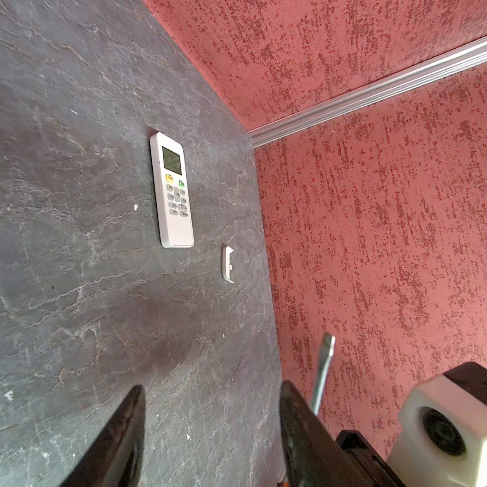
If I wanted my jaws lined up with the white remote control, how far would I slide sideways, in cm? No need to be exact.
left: 4 cm

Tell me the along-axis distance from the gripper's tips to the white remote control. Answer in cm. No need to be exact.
approximately 25 cm

